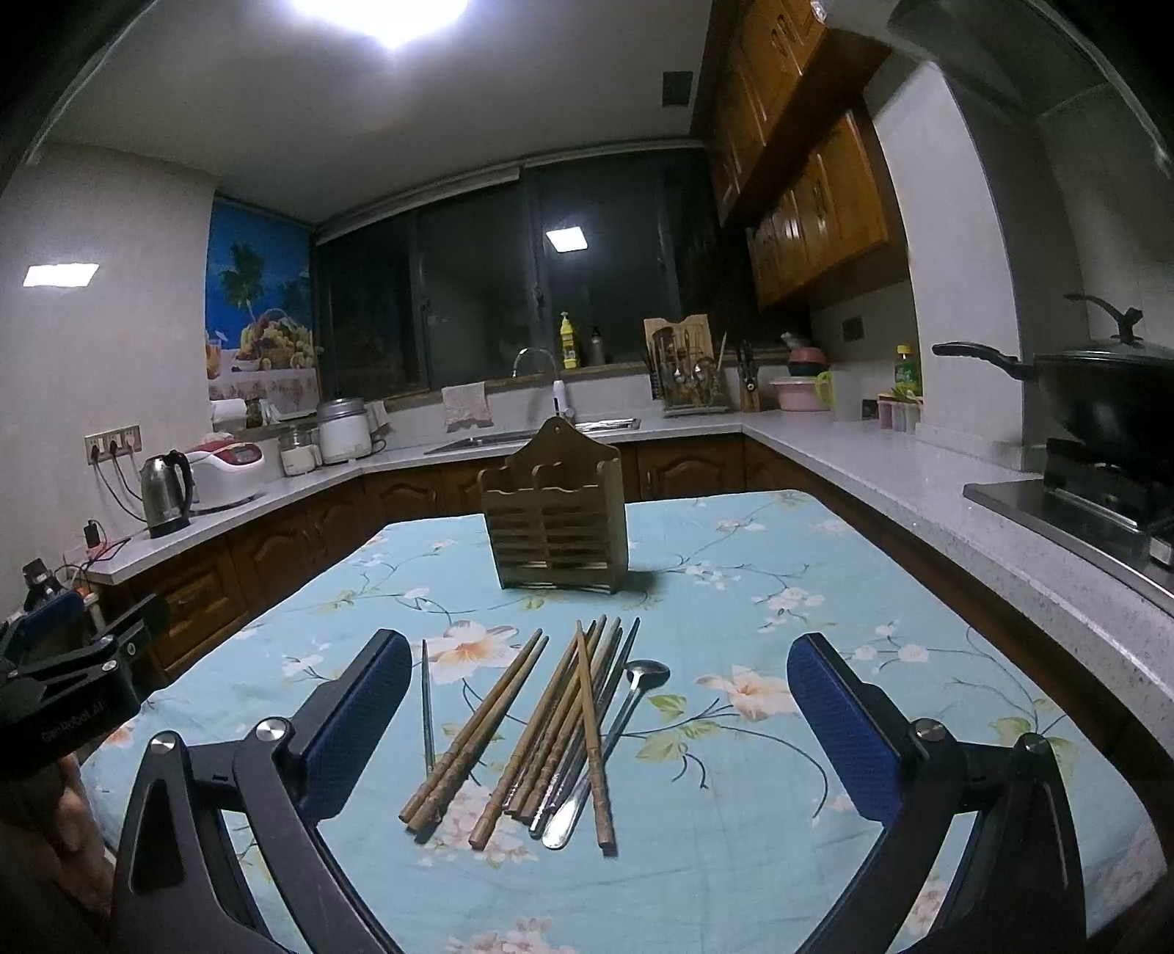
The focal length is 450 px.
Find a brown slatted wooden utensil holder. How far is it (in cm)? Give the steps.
Pixel: (552, 505)
Opposite edges: (545, 422), (560, 586)
Span in the image = sqrt((560 - 545)**2 + (586 - 422)**2) = 165 px
Actual span ~ 19.0 cm
Distance from the camera = focal length * actual span / span in the image = 450 * 19.0 / 165 = 51.8 cm
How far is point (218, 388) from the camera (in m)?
1.45
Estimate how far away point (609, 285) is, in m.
2.02
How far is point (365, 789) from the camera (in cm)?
21.6
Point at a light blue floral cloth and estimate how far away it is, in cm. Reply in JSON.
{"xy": [739, 833], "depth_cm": 17.4}
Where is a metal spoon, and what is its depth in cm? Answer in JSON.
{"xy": [646, 674], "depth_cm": 32.6}
